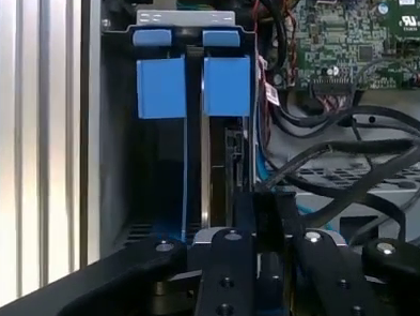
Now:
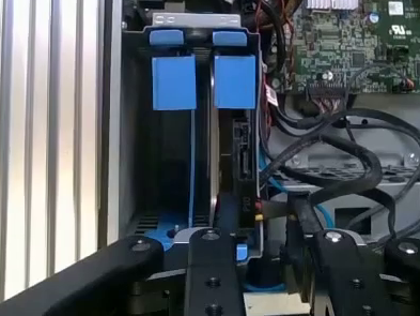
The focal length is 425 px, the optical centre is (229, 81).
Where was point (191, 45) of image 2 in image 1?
[183, 43]
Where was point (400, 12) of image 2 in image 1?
[411, 2]
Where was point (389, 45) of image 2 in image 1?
[399, 37]
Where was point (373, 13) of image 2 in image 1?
[382, 3]
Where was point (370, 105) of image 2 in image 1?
[378, 102]
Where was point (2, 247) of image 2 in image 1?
out of view
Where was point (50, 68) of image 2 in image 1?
[39, 63]
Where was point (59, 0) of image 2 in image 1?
out of view
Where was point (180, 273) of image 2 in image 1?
on the gripper
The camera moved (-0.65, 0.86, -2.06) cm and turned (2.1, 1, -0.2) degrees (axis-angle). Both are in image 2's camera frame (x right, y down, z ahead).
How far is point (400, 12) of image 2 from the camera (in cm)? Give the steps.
Same point in image 1: (411, 2)
Lens distortion: small
With the camera's turn undone = (411, 2) rotated by (-2.1, -1, 0.2) degrees = (401, 19)
Shift in y = 19 - 12 = 7 px, too small to triangulate
Estimated depth ≈ 36.7 cm
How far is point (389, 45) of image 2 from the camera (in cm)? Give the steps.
Same point in image 1: (399, 37)
Lens distortion: small
With the camera's turn undone = (399, 37) rotated by (-2.1, -1, 0.2) degrees = (390, 54)
Shift in y = 54 - 45 = 9 px, too small to triangulate
Estimated depth ≈ 36.4 cm
